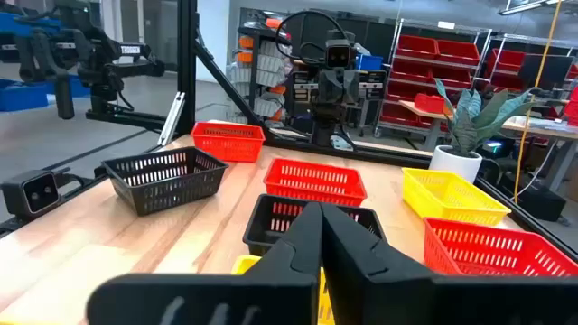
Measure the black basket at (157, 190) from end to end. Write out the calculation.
Physical span ≈ 15.2 cm
Edges: (115, 189), (223, 170)
Span in the image = √((223 − 115)² + (189 − 170)²) = 110 px
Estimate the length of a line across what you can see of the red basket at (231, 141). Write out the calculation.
Physical span ≈ 13.7 cm
Edges: (195, 140), (262, 144)
Span in the image = √((262 − 195)² + (144 − 140)²) = 67 px
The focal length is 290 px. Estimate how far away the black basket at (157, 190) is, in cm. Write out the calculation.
Distance = focal length × physical span / span in the image = 290 × 15.2 / 110 = 40.1 cm
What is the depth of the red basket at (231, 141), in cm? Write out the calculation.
Distance = focal length × physical span / span in the image = 290 × 13.7 / 67 = 59.3 cm
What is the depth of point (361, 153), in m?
0.741
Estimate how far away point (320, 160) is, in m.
0.700
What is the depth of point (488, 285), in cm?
3.4
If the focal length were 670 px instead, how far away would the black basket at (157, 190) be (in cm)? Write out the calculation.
Distance = focal length × physical span / span in the image = 670 × 15.2 / 110 = 92.6 cm
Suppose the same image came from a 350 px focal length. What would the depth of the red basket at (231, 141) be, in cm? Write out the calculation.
Distance = focal length × physical span / span in the image = 350 × 13.7 / 67 = 71.6 cm
